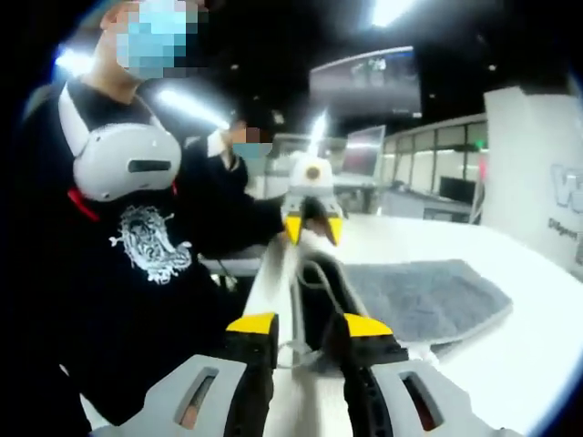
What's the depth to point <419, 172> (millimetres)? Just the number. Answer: 4039
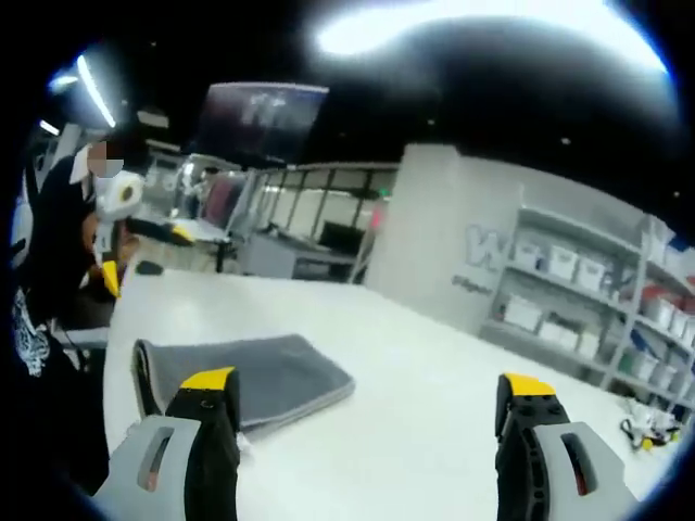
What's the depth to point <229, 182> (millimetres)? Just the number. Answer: 734
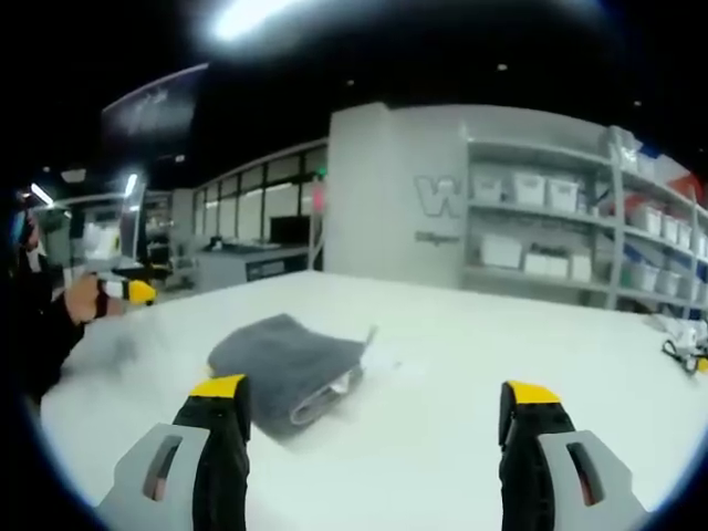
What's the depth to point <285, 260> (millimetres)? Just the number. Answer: 2485
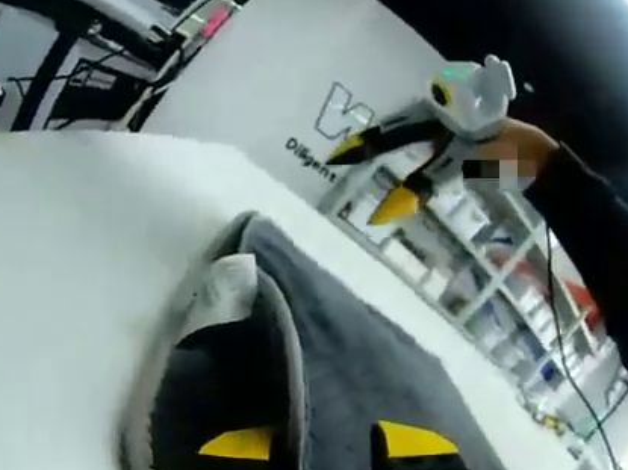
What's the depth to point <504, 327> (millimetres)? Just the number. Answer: 3397
